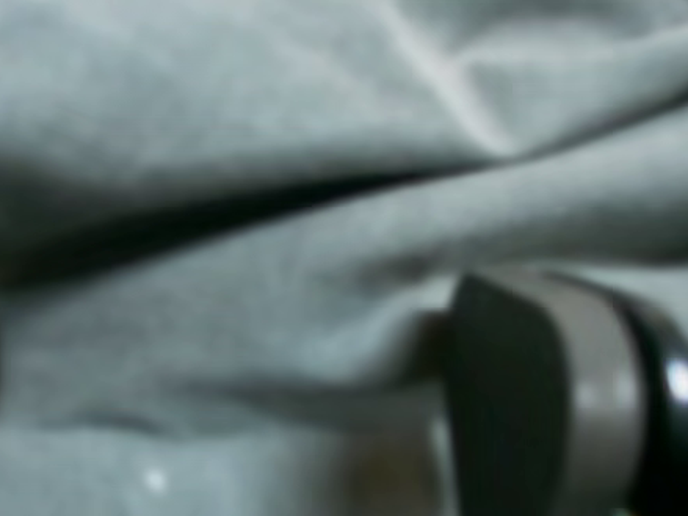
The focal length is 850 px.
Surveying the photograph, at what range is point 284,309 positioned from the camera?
0.106 m

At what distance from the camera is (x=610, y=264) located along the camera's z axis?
0.416ft

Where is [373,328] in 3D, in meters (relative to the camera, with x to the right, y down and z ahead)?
(0.003, 0.009, 0.110)

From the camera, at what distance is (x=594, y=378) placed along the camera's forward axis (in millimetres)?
79

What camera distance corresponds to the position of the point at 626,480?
0.261 ft

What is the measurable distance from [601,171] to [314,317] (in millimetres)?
43

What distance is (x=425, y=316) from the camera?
113mm

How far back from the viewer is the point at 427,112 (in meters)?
0.111

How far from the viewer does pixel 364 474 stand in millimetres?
114

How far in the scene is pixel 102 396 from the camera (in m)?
0.103

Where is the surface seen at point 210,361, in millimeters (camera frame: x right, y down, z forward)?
(-17, 13, 104)

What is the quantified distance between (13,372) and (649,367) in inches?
2.82

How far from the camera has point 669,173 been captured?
0.124 m

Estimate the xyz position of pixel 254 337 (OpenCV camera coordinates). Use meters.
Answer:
(-0.011, 0.010, 0.105)
